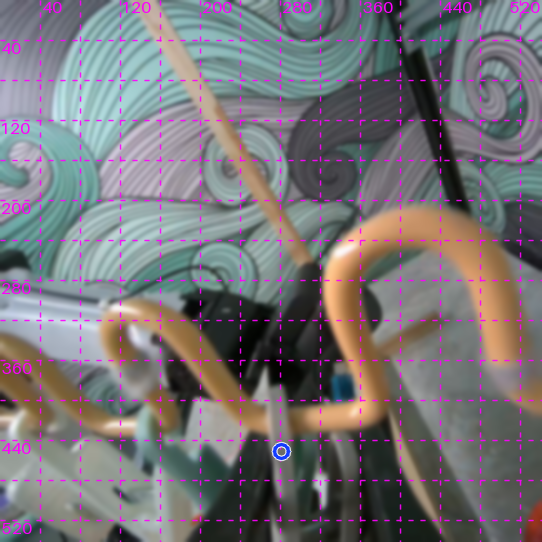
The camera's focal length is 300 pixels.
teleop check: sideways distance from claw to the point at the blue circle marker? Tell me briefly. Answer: From here, 0.3 inches left.
